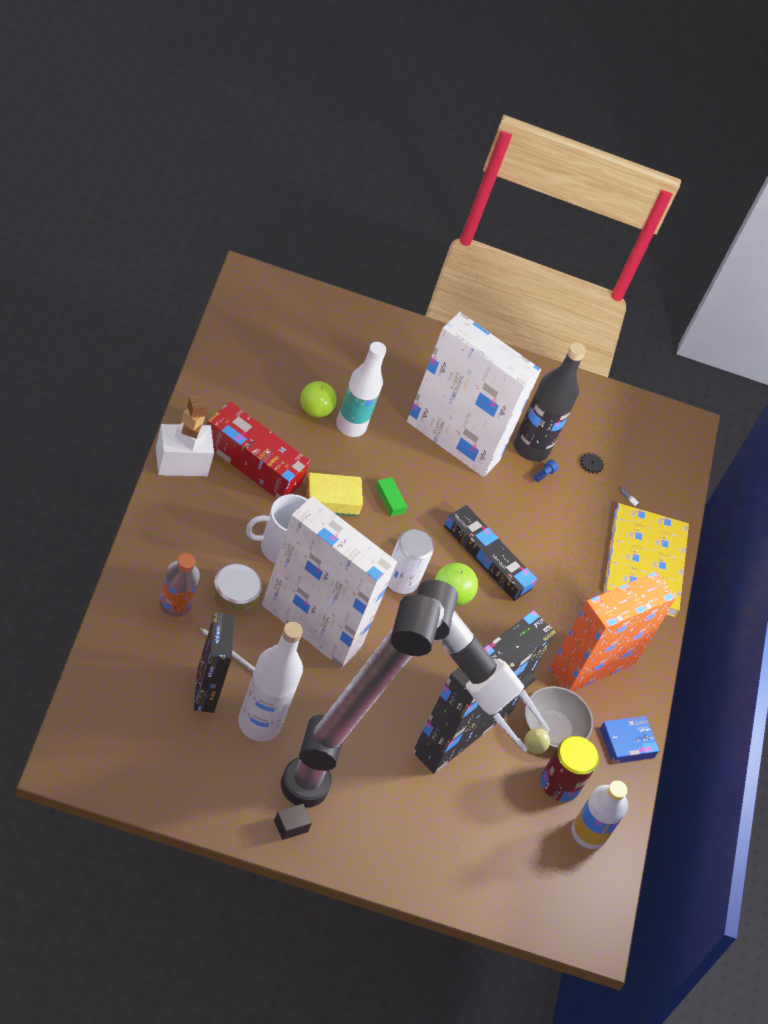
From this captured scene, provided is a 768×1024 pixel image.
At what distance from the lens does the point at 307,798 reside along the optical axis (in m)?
3.47

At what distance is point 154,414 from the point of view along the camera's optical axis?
16.317ft

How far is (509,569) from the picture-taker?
3.84 m

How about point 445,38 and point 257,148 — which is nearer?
point 257,148

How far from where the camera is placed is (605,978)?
344.7 centimetres

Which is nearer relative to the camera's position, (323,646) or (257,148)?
(323,646)

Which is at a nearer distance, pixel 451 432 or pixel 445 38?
pixel 451 432

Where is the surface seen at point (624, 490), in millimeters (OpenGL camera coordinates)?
(469, 42, -4050)

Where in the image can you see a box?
(257,451)

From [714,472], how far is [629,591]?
171.0 centimetres

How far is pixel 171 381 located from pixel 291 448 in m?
1.26

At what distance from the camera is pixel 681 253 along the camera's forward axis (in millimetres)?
5709

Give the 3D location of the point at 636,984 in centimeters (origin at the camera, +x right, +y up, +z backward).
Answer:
(44.8, -83.8, -368.5)

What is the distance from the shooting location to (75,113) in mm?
5492

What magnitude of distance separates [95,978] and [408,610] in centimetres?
144.6

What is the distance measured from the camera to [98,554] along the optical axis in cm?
470.7

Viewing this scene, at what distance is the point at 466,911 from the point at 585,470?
99.8cm

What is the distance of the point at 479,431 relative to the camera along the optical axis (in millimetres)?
3928
